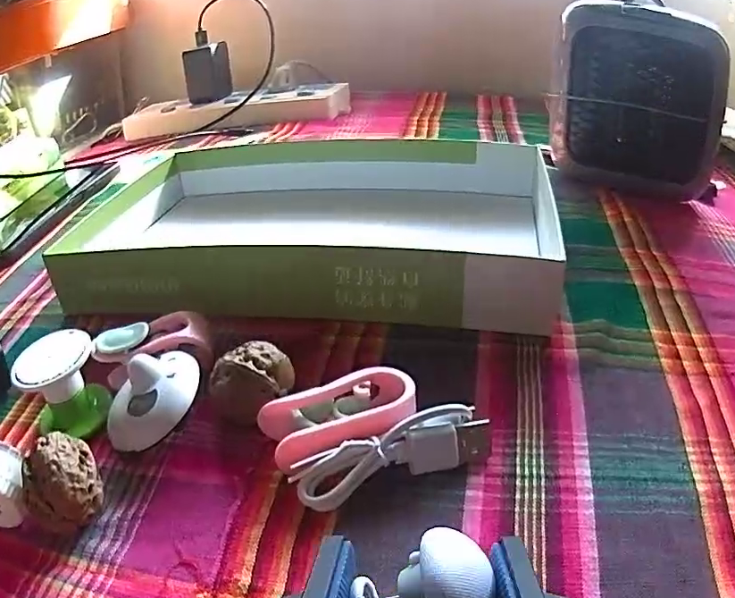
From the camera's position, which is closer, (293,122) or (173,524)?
(173,524)

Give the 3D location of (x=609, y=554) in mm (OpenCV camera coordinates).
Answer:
(67, 69, 130)

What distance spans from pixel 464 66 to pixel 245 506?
60.5cm

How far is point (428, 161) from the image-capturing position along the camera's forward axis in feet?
1.09

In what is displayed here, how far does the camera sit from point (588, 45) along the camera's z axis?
305 millimetres

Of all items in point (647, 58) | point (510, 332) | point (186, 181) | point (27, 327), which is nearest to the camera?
point (510, 332)

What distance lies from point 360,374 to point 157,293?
11.5 cm

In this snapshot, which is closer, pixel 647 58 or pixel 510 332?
pixel 510 332

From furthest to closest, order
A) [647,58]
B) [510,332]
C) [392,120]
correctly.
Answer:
[392,120] > [647,58] > [510,332]

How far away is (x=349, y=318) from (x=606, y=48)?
24.2 cm

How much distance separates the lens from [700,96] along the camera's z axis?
0.28m

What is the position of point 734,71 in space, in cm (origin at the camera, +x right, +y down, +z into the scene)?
(42.7, -30.6, 52.2)

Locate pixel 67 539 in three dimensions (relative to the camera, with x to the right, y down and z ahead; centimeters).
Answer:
(-9.9, 7.1, 14.6)

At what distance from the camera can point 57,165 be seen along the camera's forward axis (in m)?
0.45

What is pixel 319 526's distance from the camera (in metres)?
0.15

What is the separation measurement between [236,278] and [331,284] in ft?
0.14

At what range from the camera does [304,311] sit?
231mm

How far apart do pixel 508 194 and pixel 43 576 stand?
1.015 ft

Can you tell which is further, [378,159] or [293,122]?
[293,122]

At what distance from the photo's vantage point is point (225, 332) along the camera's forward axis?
23.2 centimetres

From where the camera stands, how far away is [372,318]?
22.7 centimetres

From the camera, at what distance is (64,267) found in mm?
238

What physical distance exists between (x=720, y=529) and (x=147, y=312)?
9.72 inches
